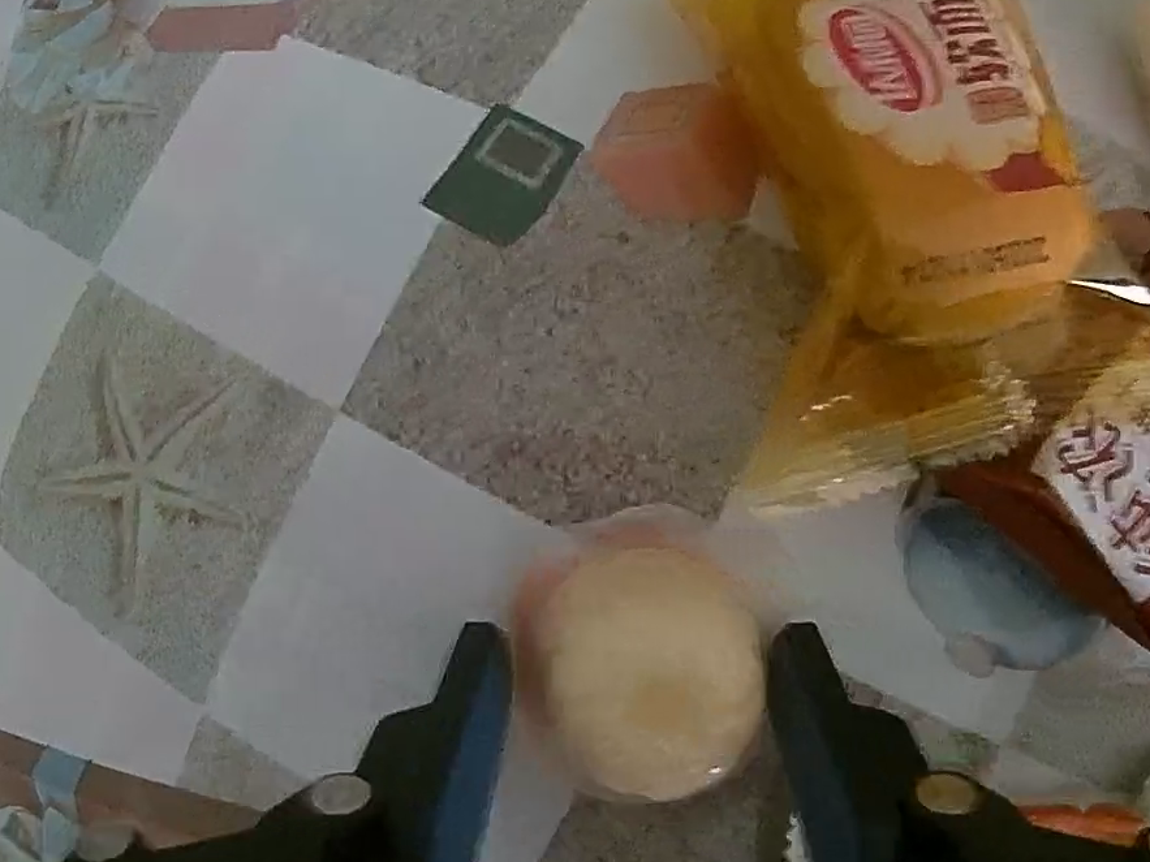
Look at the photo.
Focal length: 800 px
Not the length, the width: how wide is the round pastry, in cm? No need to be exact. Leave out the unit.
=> 4
